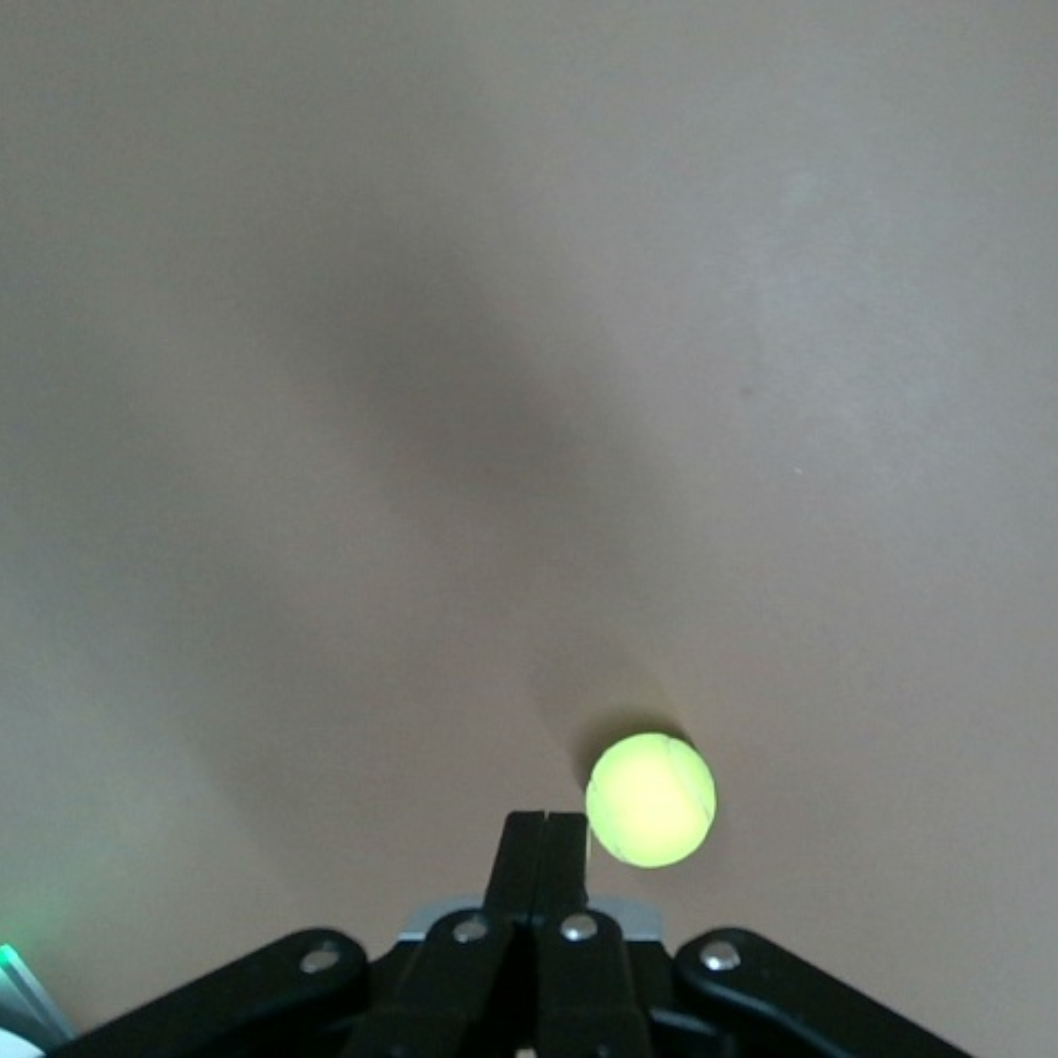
Prompt: For a two-finger grasp, how wide is the tennis ball at [651, 803] in centimeters? Digits only.
Response: 6.4

Prompt: depth of the tennis ball at [651, 803]
(in centimeters) Digits only.
Response: 40.8

